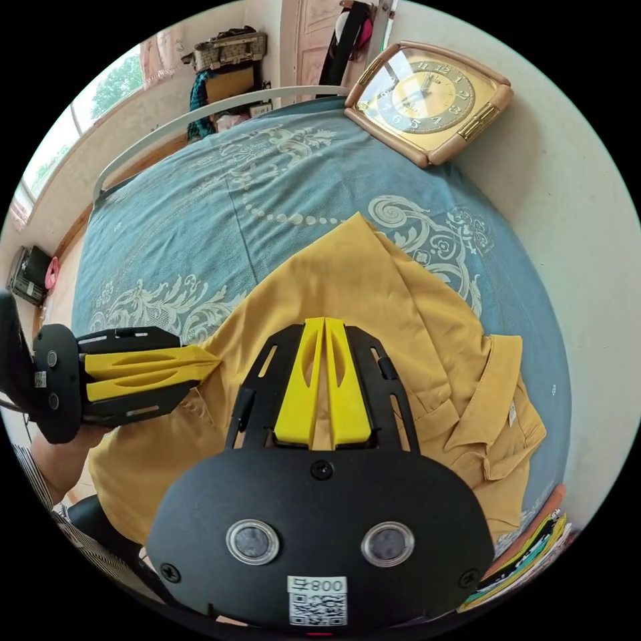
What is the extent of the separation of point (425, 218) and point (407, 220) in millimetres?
39

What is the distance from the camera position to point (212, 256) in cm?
20.5

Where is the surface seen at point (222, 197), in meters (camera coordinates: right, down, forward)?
(-0.159, -0.203, 0.230)

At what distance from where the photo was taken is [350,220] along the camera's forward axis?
0.693ft

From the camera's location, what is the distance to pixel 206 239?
0.690 feet

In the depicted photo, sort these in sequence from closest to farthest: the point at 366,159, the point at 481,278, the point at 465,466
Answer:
the point at 465,466, the point at 481,278, the point at 366,159

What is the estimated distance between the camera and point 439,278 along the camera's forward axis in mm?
220

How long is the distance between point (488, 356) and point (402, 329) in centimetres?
11.6

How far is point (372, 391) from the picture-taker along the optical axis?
7.4 cm

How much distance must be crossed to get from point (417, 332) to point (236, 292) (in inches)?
8.00

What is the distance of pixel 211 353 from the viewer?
16.6 centimetres

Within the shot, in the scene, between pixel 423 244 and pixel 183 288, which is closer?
pixel 183 288

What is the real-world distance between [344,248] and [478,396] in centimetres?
23.4

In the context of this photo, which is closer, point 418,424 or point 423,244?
point 418,424

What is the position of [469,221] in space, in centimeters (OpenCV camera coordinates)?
(26.8, -19.3, 24.9)

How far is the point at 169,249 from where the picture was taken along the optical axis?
0.667 ft

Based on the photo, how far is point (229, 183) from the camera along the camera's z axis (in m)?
0.239

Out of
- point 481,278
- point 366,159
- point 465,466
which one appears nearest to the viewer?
point 465,466

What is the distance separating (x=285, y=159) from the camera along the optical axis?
26.0 cm

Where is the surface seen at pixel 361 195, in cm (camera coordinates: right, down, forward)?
(6.0, -20.3, 24.5)

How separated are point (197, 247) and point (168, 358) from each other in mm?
160

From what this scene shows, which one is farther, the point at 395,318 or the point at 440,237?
the point at 440,237

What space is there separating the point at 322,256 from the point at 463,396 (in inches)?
8.99
